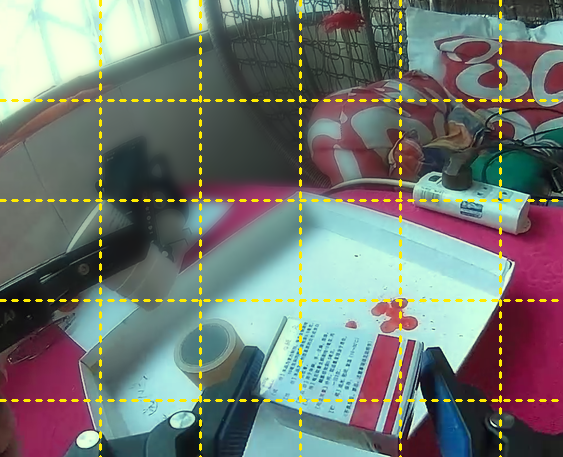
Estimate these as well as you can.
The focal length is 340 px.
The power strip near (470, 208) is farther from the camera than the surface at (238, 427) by 226 millimeters.
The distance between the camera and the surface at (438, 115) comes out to 554 millimeters.
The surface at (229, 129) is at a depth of 750 millimeters.
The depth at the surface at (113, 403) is 267 millimeters.
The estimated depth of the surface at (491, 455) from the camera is 56 millimeters.
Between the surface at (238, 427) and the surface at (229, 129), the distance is 728 millimeters.
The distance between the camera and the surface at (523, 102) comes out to 559 millimeters.
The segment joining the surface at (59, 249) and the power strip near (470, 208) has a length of 586 millimeters.
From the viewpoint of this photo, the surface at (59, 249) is 479 millimeters away.
